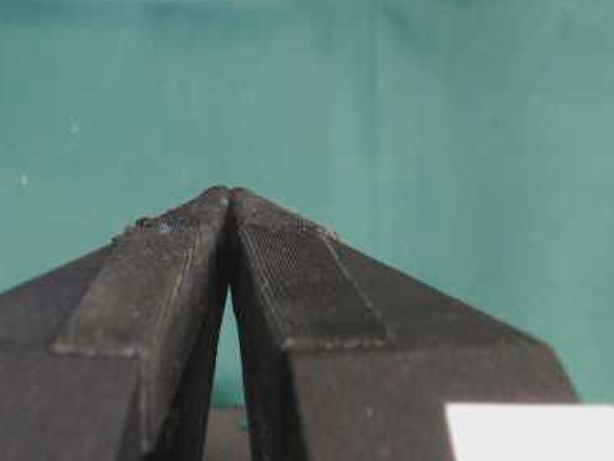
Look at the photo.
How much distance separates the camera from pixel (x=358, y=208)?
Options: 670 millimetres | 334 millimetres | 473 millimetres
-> 473 millimetres
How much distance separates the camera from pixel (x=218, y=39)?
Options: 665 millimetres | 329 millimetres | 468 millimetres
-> 468 millimetres
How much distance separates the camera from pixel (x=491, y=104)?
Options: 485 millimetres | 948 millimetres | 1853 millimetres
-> 485 millimetres
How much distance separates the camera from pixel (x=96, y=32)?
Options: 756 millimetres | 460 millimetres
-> 460 millimetres
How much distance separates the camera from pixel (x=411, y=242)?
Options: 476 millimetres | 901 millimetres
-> 476 millimetres
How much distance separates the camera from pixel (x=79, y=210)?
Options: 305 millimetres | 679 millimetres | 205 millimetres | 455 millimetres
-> 455 millimetres
